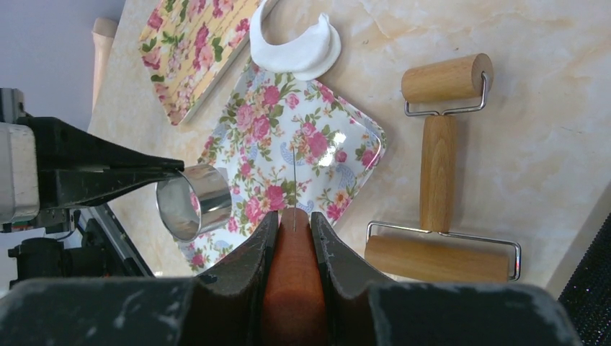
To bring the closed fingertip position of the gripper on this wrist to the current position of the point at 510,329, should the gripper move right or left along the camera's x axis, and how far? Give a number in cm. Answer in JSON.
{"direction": "right", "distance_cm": 2.5}

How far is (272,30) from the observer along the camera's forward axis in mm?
382

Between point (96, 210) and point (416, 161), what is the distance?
643 mm

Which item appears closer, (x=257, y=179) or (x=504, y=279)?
(x=504, y=279)

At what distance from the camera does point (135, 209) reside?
1.793 ft

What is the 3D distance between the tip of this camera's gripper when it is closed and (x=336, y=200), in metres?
0.171

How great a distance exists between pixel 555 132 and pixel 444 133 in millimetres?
75

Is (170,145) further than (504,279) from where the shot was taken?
Yes

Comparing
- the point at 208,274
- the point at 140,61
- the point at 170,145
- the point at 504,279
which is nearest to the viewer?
the point at 208,274

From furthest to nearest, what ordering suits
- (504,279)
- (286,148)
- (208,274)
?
1. (286,148)
2. (504,279)
3. (208,274)

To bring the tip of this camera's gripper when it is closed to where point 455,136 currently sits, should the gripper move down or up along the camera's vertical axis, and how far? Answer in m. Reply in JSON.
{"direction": "up", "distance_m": 0.050}

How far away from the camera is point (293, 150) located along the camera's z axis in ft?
1.148

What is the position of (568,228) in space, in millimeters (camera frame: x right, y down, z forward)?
(182, 37, 214)

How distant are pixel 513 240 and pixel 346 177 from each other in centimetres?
14.7

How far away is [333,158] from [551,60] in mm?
190

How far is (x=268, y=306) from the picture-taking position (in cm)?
7.1

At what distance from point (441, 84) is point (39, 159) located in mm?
263

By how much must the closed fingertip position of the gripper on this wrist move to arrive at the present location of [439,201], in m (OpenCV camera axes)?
(0.106, 0.000, 0.088)

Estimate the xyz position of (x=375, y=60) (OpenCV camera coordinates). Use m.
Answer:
(0.067, -0.112, 0.303)

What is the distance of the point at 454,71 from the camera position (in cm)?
21.9

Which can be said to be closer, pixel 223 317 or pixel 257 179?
pixel 223 317

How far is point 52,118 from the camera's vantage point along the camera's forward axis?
17.6cm

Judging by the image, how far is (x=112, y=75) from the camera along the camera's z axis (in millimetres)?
624

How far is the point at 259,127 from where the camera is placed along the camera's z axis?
15.05 inches

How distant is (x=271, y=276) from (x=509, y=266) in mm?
214

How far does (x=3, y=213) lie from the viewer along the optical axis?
123 mm

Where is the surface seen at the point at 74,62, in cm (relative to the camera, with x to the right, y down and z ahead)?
(-49.2, -24.0, 65.4)
